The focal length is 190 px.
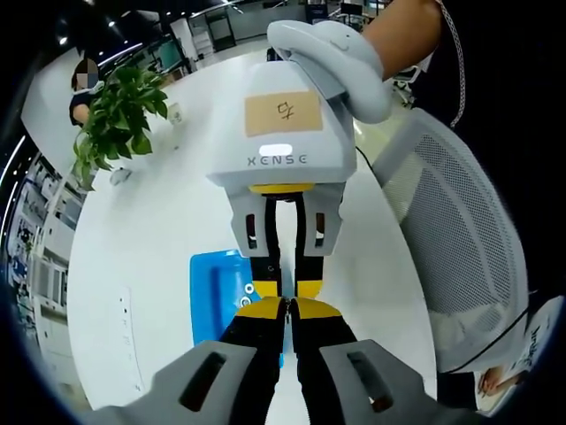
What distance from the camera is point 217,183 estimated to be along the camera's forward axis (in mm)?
65

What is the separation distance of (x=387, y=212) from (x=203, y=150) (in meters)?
0.465

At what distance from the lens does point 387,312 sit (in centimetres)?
21.9

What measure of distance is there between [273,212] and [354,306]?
0.196 meters

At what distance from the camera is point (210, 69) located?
38.38 inches

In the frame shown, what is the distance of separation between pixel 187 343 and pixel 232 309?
11.7 centimetres

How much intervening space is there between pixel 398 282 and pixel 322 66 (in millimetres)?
293

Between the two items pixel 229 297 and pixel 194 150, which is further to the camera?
pixel 194 150

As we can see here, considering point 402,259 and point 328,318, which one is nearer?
point 328,318

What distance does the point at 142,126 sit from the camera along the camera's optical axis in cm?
35.2

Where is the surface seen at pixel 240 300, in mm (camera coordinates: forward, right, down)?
(258, -70, 135)

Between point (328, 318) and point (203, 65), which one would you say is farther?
point (203, 65)

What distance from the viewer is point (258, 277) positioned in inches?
5.72

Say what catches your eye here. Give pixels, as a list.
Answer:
- mesh chair (468,239)

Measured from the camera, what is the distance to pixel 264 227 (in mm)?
137

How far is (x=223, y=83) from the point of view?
2.349 ft

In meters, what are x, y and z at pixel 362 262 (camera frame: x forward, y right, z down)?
(0.264, 0.117, 0.077)

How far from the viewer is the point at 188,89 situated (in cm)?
80.2
